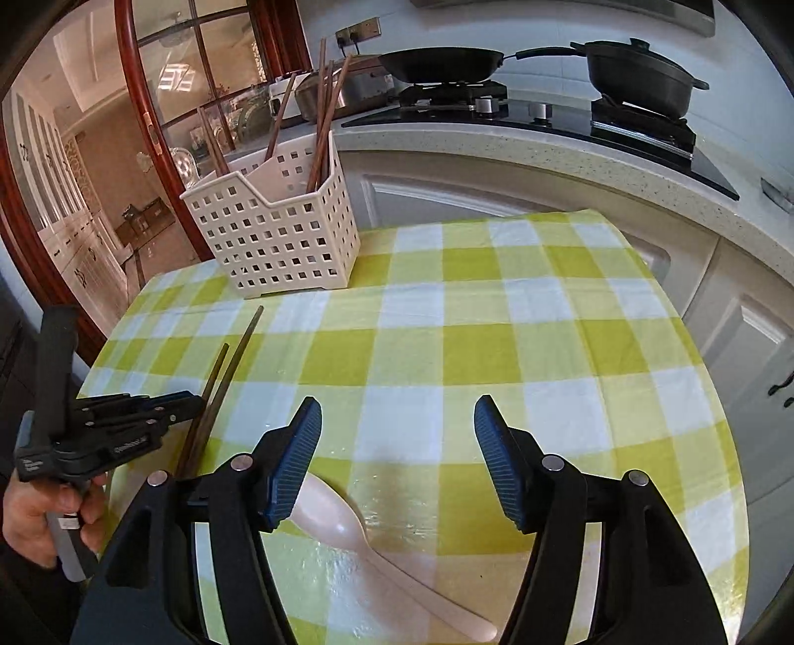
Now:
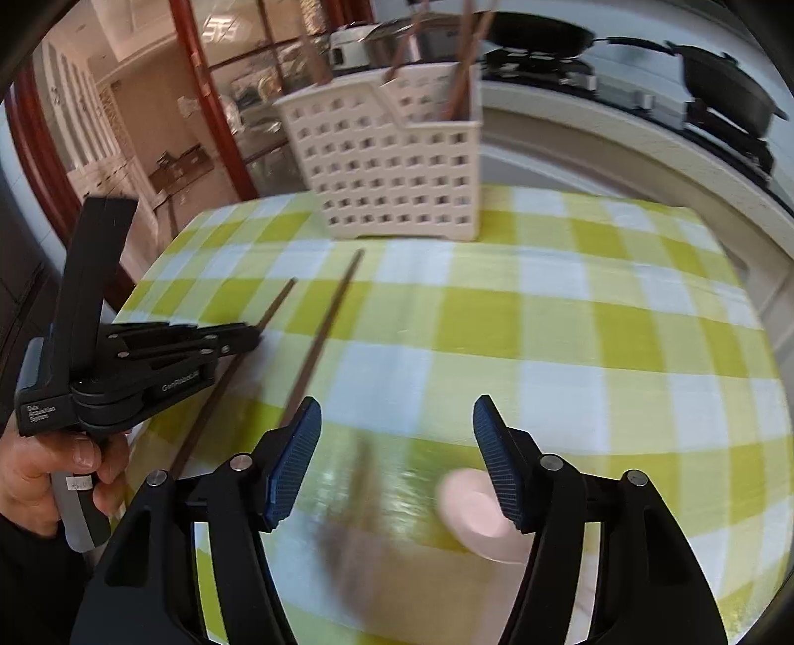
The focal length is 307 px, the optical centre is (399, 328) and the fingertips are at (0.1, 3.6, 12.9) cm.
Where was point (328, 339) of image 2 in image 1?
[231, 382]
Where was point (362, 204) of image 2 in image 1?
[255, 269]
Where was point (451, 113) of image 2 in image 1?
[311, 182]
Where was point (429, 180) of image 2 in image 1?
[296, 245]
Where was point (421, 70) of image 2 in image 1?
[292, 144]
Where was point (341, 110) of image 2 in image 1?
[223, 199]
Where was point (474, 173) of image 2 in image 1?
[326, 233]
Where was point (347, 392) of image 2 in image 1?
[239, 421]
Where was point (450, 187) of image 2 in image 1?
[314, 247]
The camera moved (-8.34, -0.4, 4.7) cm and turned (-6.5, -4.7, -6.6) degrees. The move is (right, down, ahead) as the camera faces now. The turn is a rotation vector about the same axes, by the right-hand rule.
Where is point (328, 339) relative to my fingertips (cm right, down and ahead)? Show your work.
Same point in image 1: (231, 382)
Lens distortion: too large to triangulate
Depth by eye ≈ 21.0 cm
Right of the camera = (x − centre x) × depth ÷ focal length = (328 − 399) × 21.0 ÷ 307 = -4.9 cm
Down from the camera = (y − centre y) × depth ÷ focal length = (339 − 328) × 21.0 ÷ 307 = 0.8 cm
Offset = (right, down, depth) − fingertips = (-4.9, 0.8, 21.0) − (0.1, 3.6, 12.9) = (-5.0, -2.8, 8.1) cm
If I closed now, would that point be between the fingertips? no
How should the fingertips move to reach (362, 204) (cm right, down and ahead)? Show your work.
Same point in image 1: (255, 269)
Lens distortion: too large to triangulate
Depth by eye ≈ 24.5 cm
Right of the camera ≈ -3.2 cm
Down from the camera ≈ -10.6 cm
Offset = (right, down, depth) − fingertips = (-3.2, -10.6, 24.5) − (0.1, 3.6, 12.9) = (-3.3, -14.2, 11.6) cm
If I closed now, would that point be between the fingertips? no
